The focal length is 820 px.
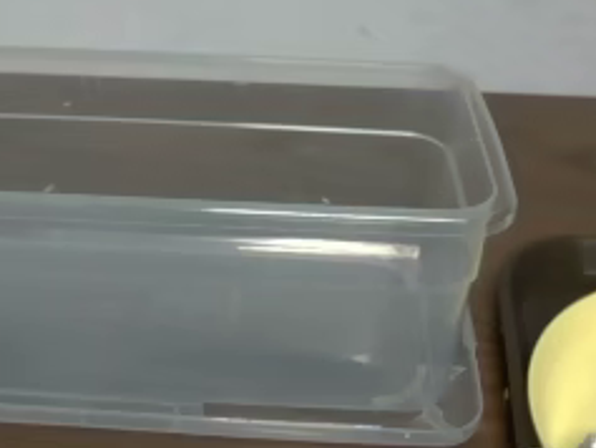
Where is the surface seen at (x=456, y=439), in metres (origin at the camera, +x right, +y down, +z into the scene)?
(0.060, 0.082, 0.313)

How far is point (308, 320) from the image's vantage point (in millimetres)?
301

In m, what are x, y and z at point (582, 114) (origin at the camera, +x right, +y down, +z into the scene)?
(0.200, -0.077, 0.576)

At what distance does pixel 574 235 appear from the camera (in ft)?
1.45

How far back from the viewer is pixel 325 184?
1.347 feet

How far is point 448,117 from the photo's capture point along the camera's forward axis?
35.5 centimetres

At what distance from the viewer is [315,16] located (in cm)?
57.7

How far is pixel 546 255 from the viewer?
41.6cm

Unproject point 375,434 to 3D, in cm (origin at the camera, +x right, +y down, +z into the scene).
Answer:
(3.0, 8.1, 31.6)

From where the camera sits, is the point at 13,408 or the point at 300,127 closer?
the point at 13,408

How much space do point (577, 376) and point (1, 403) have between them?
23.2 cm

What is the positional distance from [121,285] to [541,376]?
0.546 ft

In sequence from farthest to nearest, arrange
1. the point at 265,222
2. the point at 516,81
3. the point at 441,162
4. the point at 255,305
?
the point at 516,81, the point at 441,162, the point at 255,305, the point at 265,222

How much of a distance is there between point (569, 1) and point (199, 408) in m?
0.41

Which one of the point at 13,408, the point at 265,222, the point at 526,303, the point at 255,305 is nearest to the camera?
the point at 265,222

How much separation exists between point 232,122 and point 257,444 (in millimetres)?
161

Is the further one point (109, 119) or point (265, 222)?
point (109, 119)

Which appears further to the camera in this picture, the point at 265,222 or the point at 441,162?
the point at 441,162

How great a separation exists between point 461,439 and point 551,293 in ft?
0.38

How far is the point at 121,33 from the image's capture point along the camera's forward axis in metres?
0.59

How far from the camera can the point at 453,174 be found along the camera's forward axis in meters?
0.34

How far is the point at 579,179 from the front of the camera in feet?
1.63

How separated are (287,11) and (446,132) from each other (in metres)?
0.26
